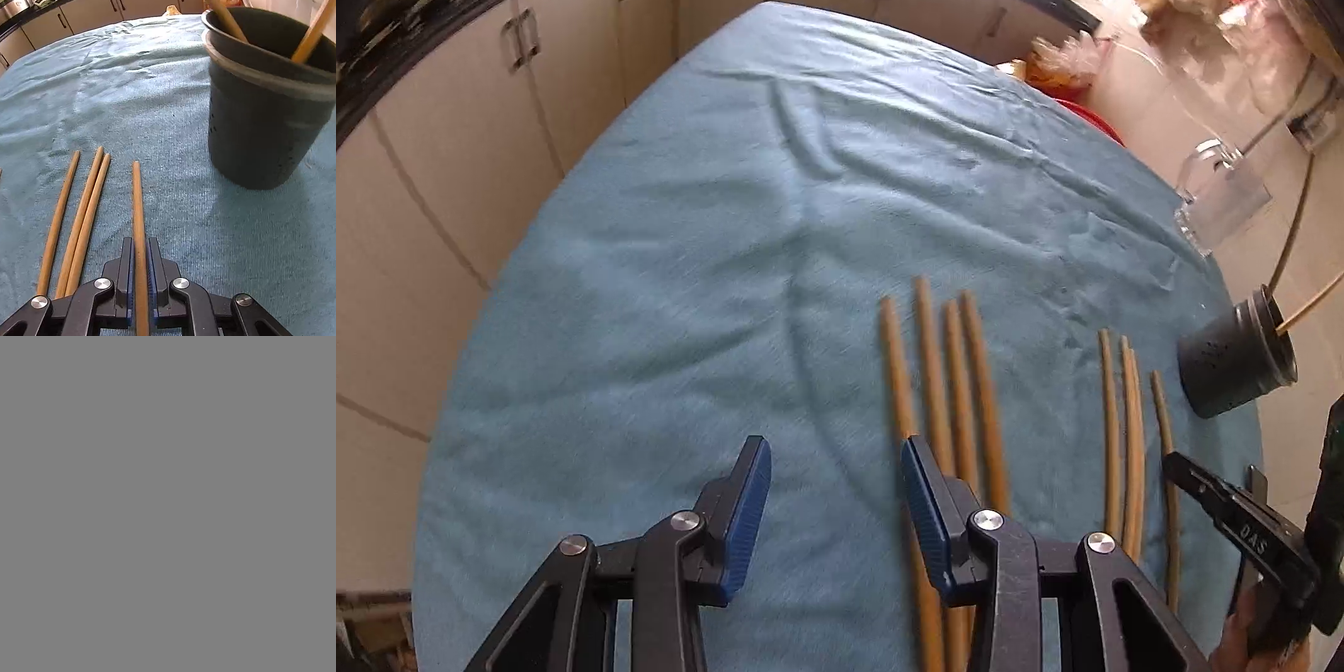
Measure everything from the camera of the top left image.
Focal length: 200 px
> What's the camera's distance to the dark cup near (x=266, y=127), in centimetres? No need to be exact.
Roughly 9 cm.
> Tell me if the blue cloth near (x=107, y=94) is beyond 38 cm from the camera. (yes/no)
No
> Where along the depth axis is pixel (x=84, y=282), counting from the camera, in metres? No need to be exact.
It's 0.11 m away.
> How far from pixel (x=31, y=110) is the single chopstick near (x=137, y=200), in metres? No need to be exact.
It comes to 0.21 m.
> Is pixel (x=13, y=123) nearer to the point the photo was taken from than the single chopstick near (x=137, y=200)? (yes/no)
No
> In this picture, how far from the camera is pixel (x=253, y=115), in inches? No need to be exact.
That's 3 in.
